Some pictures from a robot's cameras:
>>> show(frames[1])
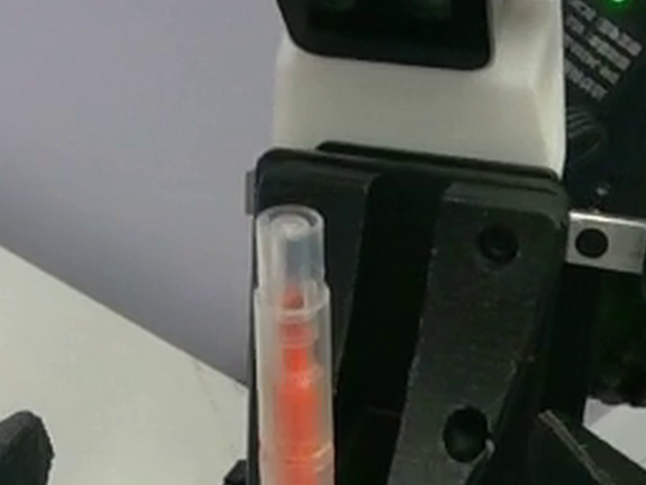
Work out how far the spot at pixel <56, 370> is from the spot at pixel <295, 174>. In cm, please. 53.5 centimetres.
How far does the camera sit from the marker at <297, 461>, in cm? 14.2 centimetres.
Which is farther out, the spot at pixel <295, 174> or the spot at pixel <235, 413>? The spot at pixel <235, 413>.
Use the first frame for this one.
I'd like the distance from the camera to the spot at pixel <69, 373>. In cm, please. 68.1 centimetres.
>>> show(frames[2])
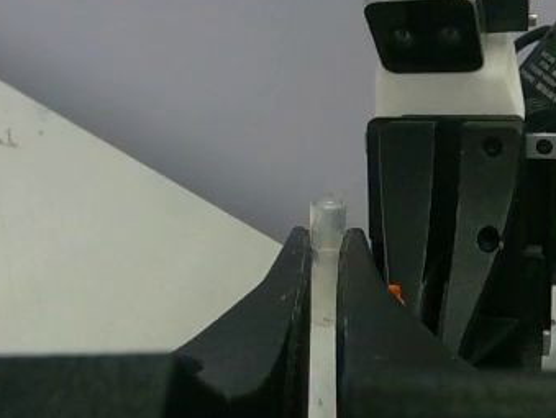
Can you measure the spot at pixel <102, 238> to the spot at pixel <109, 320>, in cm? 10.5 centimetres.
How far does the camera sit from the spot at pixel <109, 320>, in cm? 58.1 centimetres.
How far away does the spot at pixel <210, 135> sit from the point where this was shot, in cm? 80.7 centimetres.
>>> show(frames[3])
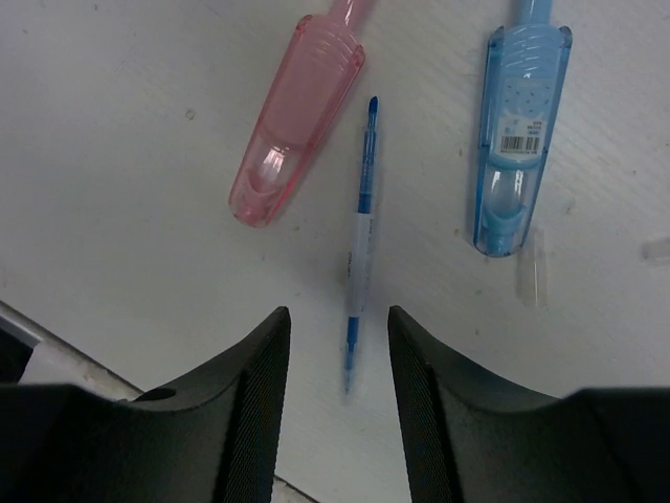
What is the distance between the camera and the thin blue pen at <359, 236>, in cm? 17.2 centimetres.
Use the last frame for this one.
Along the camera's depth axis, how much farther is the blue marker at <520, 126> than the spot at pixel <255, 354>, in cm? 4.6 centimetres.
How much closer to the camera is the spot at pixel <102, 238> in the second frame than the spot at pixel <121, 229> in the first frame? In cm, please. 12.8 centimetres.
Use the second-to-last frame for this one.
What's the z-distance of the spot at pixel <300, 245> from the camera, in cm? 13.5 centimetres.
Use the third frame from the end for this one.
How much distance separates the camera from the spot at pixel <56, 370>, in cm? 67.6 centimetres.
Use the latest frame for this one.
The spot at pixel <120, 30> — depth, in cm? 16.1 centimetres.
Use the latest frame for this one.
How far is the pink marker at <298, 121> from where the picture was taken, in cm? 15.5 centimetres.
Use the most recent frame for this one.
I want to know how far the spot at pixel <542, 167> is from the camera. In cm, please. 15.1 centimetres.
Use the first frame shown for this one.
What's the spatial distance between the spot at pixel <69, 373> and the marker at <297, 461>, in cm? 57.0 centimetres.
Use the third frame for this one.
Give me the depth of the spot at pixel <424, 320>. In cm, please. 19.1 centimetres.
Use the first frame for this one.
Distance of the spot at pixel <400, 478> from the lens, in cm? 16.5 centimetres.
